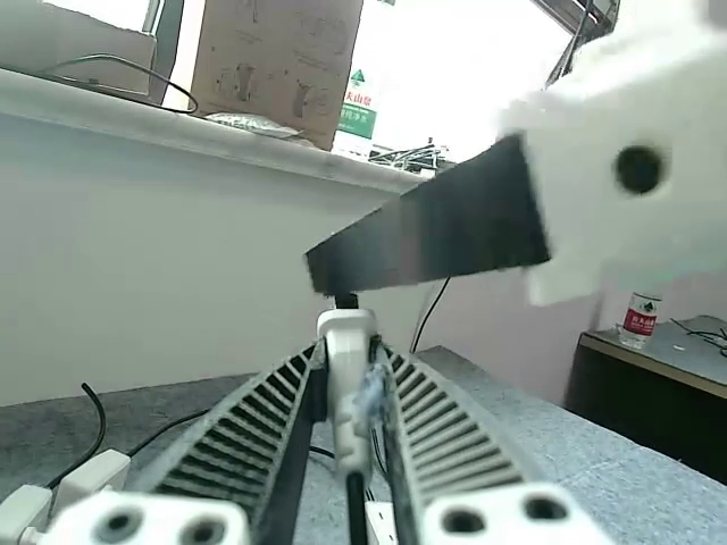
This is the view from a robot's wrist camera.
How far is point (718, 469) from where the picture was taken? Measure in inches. 41.8in
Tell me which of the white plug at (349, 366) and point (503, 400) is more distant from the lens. point (503, 400)
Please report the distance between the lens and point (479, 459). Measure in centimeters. 8.6cm
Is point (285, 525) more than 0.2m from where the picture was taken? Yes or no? no
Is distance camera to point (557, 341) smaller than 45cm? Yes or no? no
